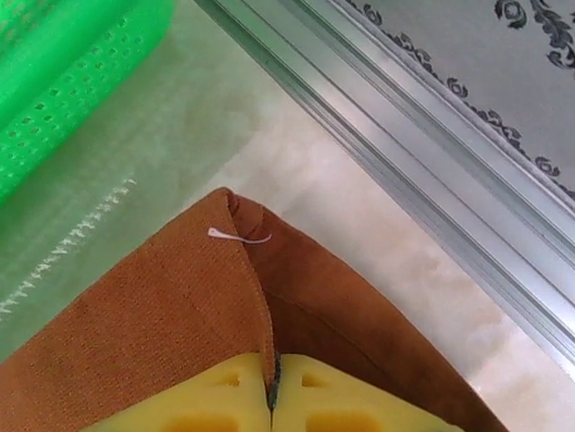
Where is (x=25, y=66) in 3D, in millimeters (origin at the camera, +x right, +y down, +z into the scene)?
(-77, -44, 141)

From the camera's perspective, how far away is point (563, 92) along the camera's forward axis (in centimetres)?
19.1

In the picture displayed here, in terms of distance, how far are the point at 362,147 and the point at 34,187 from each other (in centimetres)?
16.1

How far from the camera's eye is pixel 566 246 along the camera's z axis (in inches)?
9.12

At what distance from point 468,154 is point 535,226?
0.144 ft

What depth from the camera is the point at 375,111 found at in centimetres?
23.7

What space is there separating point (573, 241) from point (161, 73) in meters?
0.211

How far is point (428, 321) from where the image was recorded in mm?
216

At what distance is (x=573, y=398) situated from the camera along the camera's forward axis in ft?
0.685

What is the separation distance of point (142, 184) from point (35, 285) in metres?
0.071

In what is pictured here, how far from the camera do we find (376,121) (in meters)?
0.235

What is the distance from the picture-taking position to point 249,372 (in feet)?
0.273

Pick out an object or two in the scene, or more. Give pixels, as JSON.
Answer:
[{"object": "loose thread", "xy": [239, 237]}]

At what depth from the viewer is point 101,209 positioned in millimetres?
234

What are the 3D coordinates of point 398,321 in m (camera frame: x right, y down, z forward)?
(0.043, 0.041, 0.197)

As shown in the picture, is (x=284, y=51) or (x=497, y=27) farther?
(x=284, y=51)

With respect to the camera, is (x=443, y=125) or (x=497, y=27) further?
(x=443, y=125)

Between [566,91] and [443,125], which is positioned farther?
[443,125]
